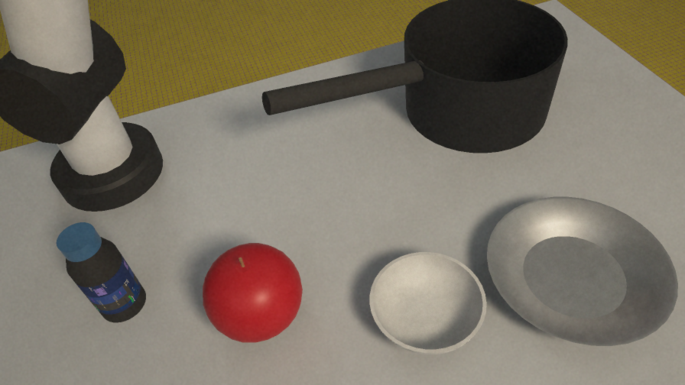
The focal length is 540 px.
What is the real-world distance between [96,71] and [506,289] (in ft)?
1.382

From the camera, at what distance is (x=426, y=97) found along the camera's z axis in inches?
22.61

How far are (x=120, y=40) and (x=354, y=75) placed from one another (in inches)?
88.53

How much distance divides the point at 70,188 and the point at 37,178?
98mm

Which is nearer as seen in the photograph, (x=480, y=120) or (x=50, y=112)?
(x=50, y=112)

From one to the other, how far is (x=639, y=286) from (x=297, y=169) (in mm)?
351

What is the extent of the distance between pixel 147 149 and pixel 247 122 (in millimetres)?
126

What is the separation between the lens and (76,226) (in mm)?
437

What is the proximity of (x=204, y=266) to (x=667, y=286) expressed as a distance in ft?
1.338

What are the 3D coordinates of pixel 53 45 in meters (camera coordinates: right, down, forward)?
(-0.242, -0.123, 0.454)

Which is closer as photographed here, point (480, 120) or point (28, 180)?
point (480, 120)

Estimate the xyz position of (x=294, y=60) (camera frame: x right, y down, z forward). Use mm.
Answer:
(-196, -541, 2224)

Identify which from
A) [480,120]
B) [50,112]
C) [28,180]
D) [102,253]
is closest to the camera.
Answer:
[102,253]

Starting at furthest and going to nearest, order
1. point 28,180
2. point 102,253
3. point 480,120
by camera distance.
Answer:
point 28,180, point 480,120, point 102,253

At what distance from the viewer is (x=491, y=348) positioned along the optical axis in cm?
44.3

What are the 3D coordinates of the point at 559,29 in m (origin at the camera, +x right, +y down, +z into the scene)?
(0.233, -0.175, 0.581)

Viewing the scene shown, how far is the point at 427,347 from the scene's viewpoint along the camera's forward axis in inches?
17.21

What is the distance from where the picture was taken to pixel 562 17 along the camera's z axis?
29.98 inches

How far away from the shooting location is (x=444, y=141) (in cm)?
60.0

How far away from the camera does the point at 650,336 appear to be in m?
0.438

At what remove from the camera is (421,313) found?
0.465m

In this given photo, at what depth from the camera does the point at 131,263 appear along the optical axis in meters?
0.533
